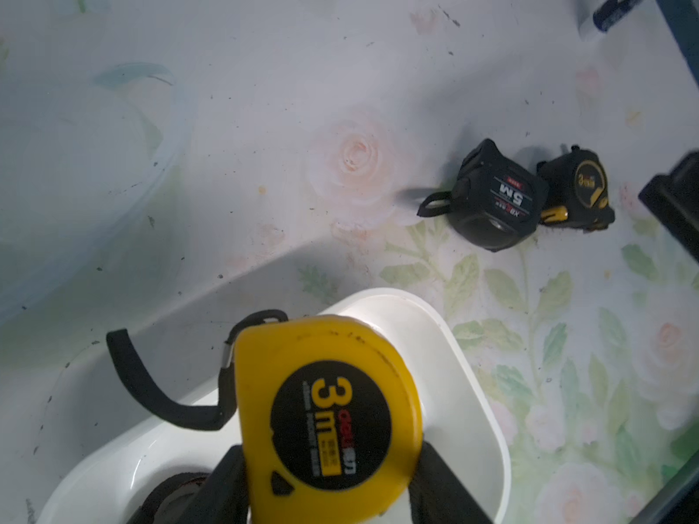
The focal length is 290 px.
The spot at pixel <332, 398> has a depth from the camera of 0.08 metres.
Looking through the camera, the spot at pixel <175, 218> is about 0.21 metres away.
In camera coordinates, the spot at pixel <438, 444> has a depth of 0.23 metres.
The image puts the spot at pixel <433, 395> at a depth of 0.24 metres.
